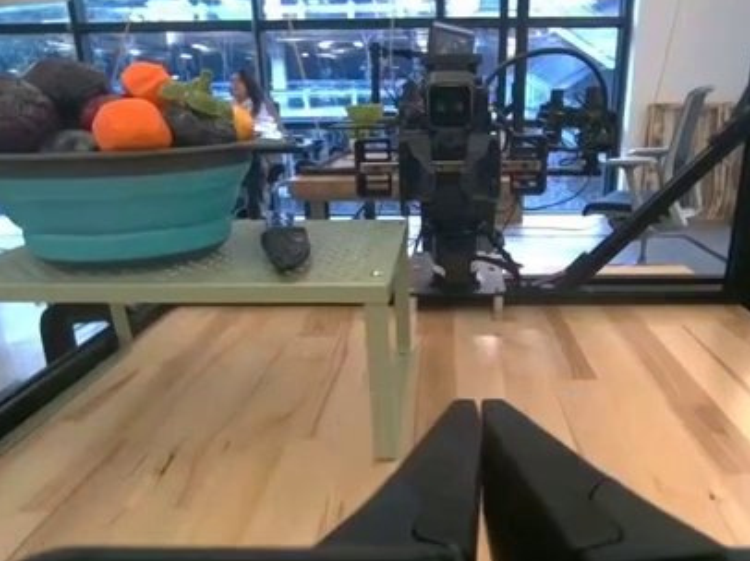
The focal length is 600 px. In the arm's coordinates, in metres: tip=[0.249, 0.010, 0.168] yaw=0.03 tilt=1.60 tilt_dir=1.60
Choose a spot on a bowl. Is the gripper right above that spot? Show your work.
Bowl: at (96, 202)
Going straight down, the gripper lands: below the image
Gap right in the image ≈ -0.222 m
Gap up in the image ≈ 0.277 m
Image right, in the arm's axes = (cos(yaw), sin(yaw)) = (cos(0.03), sin(0.03)) = (1.000, 0.030)
Image up, in the arm's axes = (-sin(yaw), cos(yaw)) = (-0.030, 1.000)
Move = gap right × image right + gap up × image up = -0.222 × (1.000, 0.030) + 0.277 × (-0.030, 1.000) = (-0.230, 0.270) m
Goal = tip + move = (0.249, 0.010) + (-0.230, 0.270) = (0.019, 0.280) m
Distance to move = √((-0.230)² + 0.270²) = 0.355 m
Lined up (within 0.02 m)? 0.355 ≥ 0.02, so no
